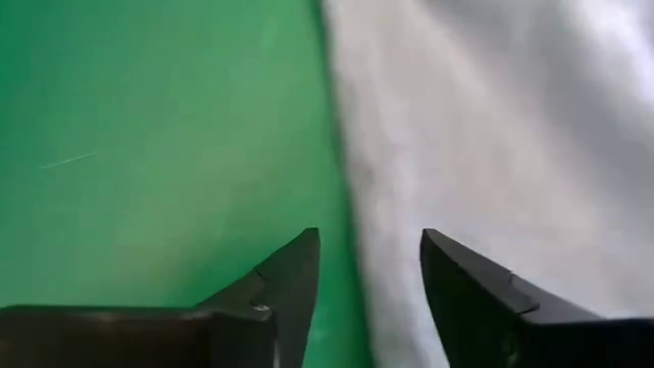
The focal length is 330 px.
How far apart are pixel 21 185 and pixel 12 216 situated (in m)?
0.011

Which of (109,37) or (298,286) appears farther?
(109,37)

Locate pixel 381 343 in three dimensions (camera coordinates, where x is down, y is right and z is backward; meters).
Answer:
(0.064, 0.022, -0.132)

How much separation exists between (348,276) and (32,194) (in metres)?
0.117

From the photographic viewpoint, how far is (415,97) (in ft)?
0.534

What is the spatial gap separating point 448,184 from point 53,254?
0.513 ft

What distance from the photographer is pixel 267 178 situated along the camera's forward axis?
13.7 centimetres

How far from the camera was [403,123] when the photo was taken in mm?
156

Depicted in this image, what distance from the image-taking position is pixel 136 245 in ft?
0.384

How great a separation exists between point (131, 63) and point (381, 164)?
110mm

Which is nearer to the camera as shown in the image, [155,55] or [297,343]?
[297,343]

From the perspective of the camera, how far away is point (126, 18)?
13.4cm

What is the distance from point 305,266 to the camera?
0.081m

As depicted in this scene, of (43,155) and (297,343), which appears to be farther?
(43,155)

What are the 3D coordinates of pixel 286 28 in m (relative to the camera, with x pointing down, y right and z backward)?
(-0.074, -0.019, -0.157)

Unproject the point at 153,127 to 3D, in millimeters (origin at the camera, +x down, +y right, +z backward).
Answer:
(-22, -67, -128)

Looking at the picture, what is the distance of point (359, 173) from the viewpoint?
0.147 meters

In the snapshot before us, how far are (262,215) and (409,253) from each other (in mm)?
63

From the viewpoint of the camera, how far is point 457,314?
0.074 m

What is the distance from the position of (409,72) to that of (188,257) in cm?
13.1

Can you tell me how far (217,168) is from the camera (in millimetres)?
132
